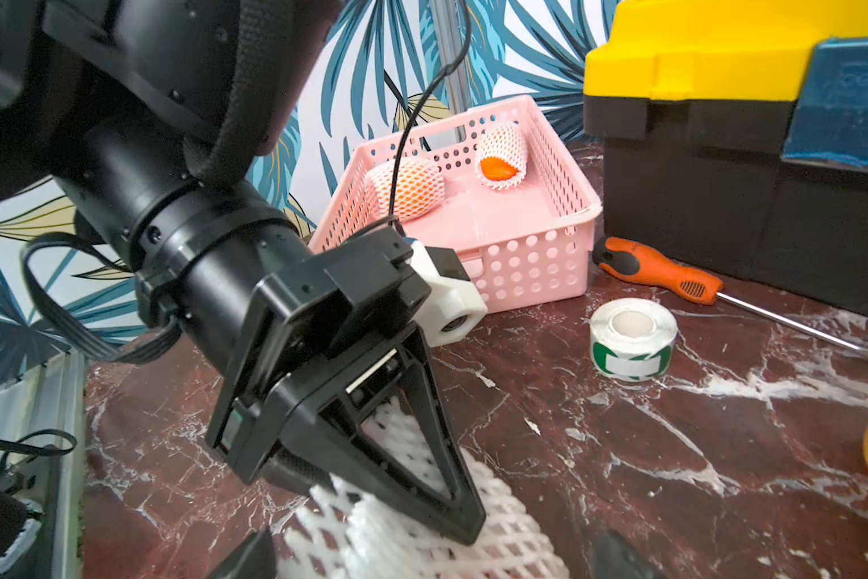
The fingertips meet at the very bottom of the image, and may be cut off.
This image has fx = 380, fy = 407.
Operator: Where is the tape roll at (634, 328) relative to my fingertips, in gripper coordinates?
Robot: Right 14.2 centimeters / down 3.1 centimeters / forward 18.1 centimeters.
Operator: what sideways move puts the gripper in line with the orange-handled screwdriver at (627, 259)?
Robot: Right 16.3 centimeters.
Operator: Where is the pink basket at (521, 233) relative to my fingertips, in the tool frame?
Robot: Right 6.5 centimeters / up 2.1 centimeters / forward 22.4 centimeters.
